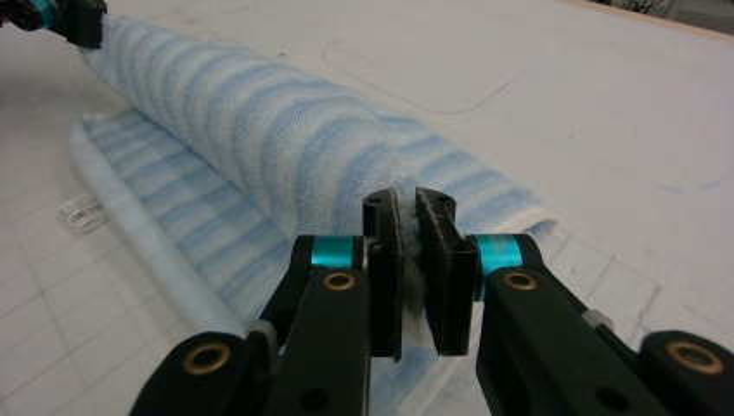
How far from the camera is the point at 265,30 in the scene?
339 mm

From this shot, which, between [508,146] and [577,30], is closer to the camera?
[508,146]

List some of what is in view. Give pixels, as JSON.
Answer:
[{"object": "towel", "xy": [262, 130]}]

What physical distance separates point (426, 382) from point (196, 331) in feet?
0.308

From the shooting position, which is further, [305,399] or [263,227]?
[263,227]

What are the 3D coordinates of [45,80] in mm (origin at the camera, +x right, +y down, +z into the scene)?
(-252, -100, 293)

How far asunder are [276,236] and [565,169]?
16.0cm

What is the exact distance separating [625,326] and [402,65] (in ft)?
0.737

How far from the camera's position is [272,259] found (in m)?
0.173

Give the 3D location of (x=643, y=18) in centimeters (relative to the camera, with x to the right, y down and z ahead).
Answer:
(24.4, -16.7, 32.9)

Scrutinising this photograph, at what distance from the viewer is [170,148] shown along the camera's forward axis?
23.1 centimetres

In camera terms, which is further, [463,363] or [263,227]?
[263,227]

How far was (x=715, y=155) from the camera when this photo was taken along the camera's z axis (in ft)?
0.691

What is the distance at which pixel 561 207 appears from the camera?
0.624ft

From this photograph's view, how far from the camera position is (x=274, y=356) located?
0.063m

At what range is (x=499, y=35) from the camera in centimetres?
31.7

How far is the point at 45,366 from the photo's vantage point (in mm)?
146

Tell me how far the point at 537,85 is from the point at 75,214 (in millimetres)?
296
